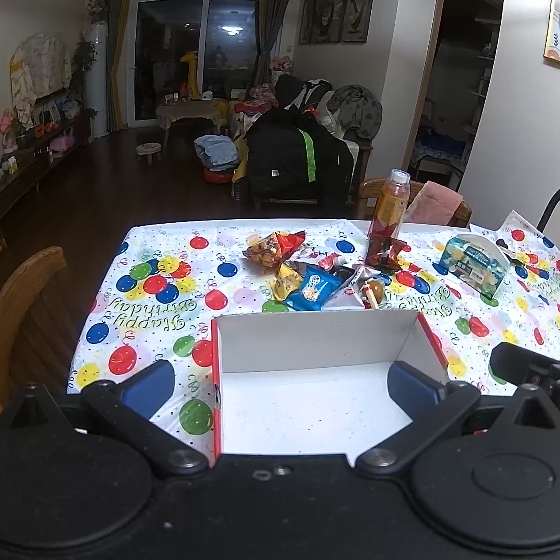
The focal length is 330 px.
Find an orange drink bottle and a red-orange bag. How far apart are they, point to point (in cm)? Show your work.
Orange drink bottle: at (390, 202), depth ≈ 67.5 cm
Red-orange bag: at (275, 249), depth ≈ 58.8 cm
Difference across the image ≈ 27.2 cm
Depth difference = 67.5 - 58.8 = 8.7 cm
Straight-line distance = sqrt(difference across the image^2 + depth difference^2) = sqrt(27.2^2 + 8.7^2) = 28.6 cm
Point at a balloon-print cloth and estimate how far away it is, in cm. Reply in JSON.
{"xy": [149, 295], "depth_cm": 54.2}
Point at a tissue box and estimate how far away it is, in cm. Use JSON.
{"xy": [474, 266], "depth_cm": 65.1}
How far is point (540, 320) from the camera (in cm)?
59.7
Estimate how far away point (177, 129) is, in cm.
322.8
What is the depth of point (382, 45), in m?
1.81
